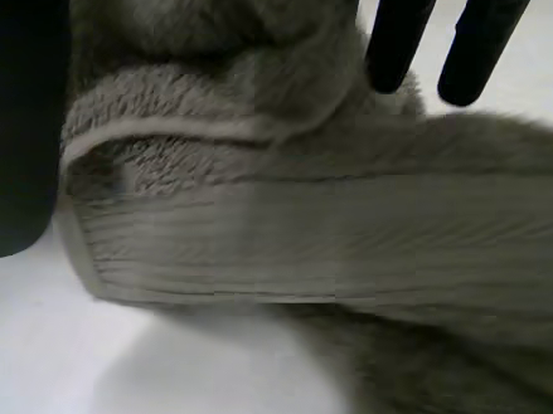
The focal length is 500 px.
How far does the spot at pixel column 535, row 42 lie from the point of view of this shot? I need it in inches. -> 14.9 in
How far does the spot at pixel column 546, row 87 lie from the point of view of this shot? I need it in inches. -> 11.8 in
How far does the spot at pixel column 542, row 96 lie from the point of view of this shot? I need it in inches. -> 11.4 in
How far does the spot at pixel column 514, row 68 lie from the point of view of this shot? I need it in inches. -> 13.0 in
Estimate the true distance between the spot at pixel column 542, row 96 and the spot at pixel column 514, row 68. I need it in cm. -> 5.1 cm
